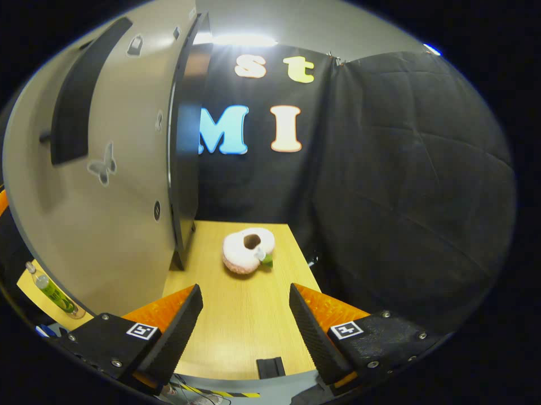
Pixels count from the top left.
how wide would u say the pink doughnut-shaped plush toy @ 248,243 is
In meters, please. 0.150 m
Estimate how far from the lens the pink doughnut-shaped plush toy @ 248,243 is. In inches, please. 19.8 in
